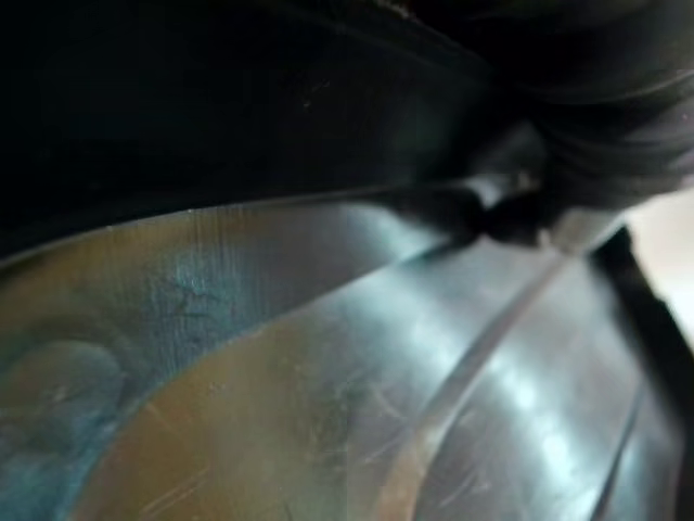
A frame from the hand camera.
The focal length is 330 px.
closer to viewer the surface at (578, 477) vs the surface at (668, 189)	The surface at (668, 189)
deeper of the housing near (325, 413) and the surface at (587, 384)	The surface at (587, 384)
estimated depth of the surface at (659, 135)	6 cm
the surface at (39, 238) depth estimate	6 cm
camera range to the surface at (319, 443)	8 cm
viewer distance to the surface at (216, 163)	7 cm
